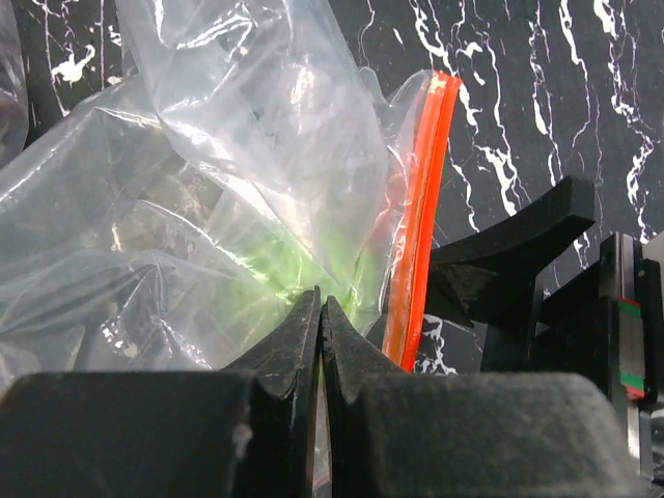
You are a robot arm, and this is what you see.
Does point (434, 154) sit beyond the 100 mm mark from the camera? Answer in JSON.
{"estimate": true}
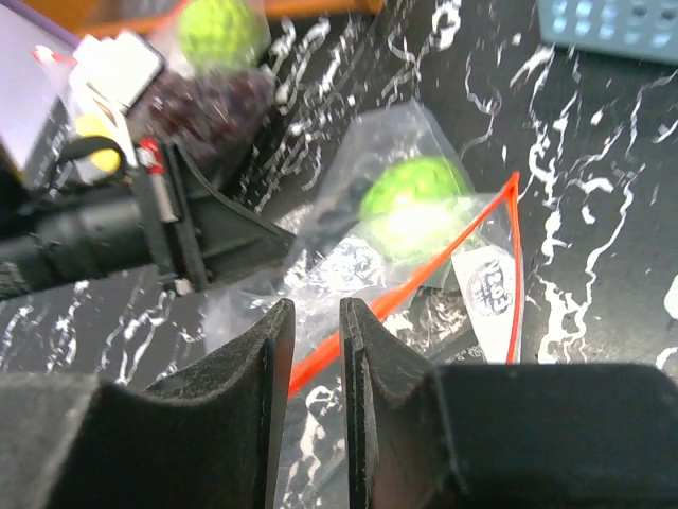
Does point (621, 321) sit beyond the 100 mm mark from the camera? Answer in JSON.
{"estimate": true}
